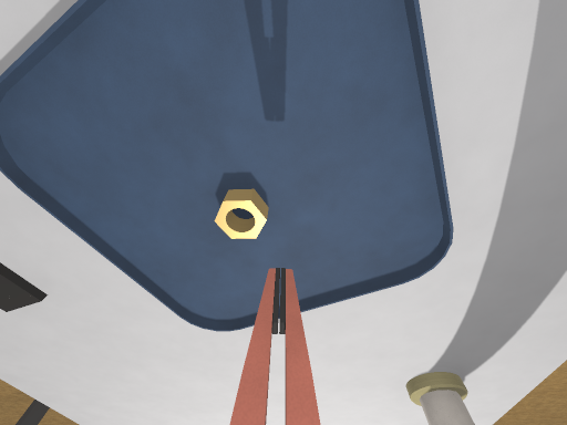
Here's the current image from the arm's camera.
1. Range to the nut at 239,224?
Approximately 20.7cm.
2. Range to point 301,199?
Approximately 20.2cm.
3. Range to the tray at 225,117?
Approximately 16.6cm.
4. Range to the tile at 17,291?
Approximately 27.4cm.
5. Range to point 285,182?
Approximately 19.3cm.
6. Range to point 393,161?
Approximately 18.0cm.
